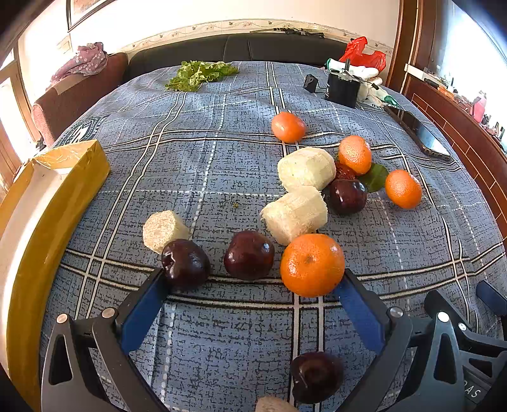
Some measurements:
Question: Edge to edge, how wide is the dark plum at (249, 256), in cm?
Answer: 2.5 centimetres

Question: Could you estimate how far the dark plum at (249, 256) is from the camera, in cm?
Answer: 10.0 centimetres

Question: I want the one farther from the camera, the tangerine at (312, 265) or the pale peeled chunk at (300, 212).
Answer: the pale peeled chunk

